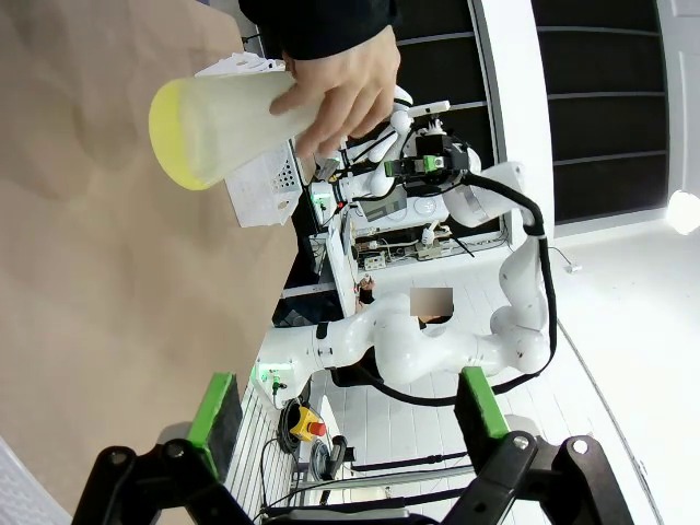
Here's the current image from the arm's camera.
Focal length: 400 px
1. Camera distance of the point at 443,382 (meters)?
3.338 m.
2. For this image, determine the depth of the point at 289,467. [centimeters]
97.1 cm.
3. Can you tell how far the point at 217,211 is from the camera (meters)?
0.559 m.
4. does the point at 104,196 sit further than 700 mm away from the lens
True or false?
False.
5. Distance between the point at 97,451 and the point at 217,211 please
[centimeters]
39.0 cm.
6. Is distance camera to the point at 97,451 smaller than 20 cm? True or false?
False.
